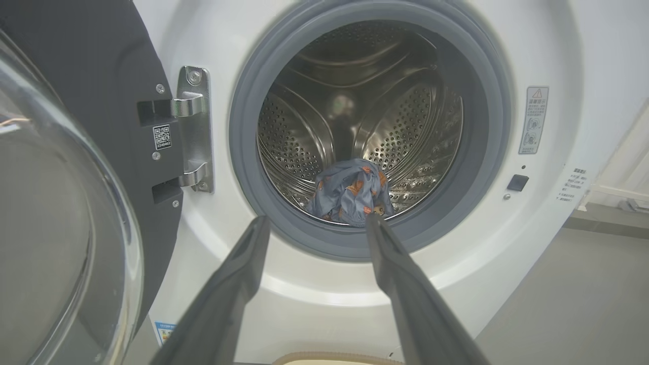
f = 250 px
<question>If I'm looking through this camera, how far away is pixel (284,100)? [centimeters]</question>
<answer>Estimated at 59.9 cm.</answer>
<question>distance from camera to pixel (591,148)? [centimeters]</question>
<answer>Pixel (591,148) sits about 28.4 cm away.</answer>
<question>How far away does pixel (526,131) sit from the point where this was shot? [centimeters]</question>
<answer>Close to 29.2 cm.</answer>
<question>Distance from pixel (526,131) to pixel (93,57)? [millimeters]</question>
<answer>Straight line: 417 mm.</answer>
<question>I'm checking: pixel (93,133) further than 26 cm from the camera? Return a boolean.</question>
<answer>False</answer>
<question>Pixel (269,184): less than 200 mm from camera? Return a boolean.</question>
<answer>False</answer>
